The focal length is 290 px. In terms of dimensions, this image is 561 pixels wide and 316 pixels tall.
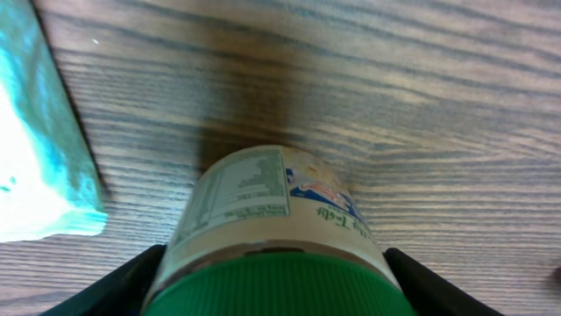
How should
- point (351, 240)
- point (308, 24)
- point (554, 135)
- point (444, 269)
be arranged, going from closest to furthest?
point (351, 240) → point (308, 24) → point (554, 135) → point (444, 269)

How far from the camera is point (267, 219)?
6.7 centimetres

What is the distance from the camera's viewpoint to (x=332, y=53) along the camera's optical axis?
9.9 centimetres

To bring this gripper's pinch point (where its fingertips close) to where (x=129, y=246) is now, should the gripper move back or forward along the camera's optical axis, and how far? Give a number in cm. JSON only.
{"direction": "forward", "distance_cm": 3.2}

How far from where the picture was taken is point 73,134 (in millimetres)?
100

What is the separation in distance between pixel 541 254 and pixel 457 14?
131mm

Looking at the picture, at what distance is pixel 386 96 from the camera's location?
10.6 cm

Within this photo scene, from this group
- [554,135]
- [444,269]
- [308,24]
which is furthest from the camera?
[444,269]

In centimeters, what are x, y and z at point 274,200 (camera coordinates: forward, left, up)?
(7.4, 0.1, -1.1)

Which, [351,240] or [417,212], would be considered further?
[417,212]

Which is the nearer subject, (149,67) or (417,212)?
(149,67)

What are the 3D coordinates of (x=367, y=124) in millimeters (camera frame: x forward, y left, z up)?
(110, -35, 13)

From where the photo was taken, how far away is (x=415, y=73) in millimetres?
104

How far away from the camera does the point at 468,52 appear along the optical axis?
102 millimetres

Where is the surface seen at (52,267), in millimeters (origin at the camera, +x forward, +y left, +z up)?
(129, 103, -51)

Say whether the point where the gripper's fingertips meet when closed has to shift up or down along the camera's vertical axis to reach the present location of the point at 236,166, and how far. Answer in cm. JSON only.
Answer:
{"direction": "up", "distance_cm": 3.1}

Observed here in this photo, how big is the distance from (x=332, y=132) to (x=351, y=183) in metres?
0.025

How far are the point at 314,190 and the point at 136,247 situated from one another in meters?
0.092

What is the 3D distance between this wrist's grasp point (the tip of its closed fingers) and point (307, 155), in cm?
4.0

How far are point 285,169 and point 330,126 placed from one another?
0.100 ft

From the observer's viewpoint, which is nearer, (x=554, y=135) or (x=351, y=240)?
(x=351, y=240)

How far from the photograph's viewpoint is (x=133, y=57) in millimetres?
96

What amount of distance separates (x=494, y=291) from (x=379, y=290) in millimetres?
141

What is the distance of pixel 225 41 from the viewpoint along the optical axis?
9.6 cm

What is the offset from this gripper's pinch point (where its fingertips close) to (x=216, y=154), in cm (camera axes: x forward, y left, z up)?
(1.7, 2.4, 3.5)

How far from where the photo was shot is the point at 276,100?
0.344 feet
